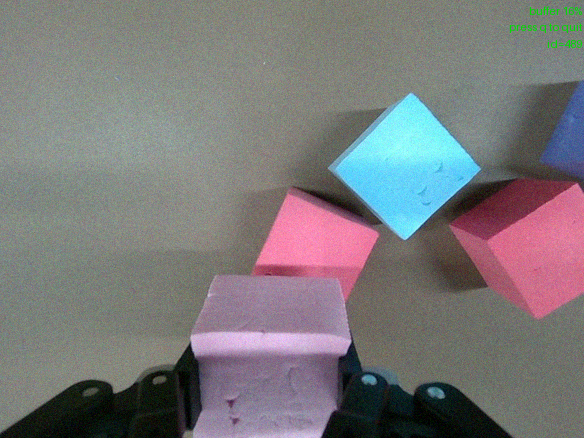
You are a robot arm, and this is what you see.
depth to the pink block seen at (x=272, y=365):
5.0 inches.
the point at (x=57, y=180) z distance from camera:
10.8 inches.
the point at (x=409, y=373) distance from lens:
11.4 inches.
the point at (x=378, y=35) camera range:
9.9 inches.
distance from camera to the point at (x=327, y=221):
8.3 inches.
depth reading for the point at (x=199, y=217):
10.8 inches.
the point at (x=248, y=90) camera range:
10.2 inches.
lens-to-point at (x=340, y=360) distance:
5.2 inches.
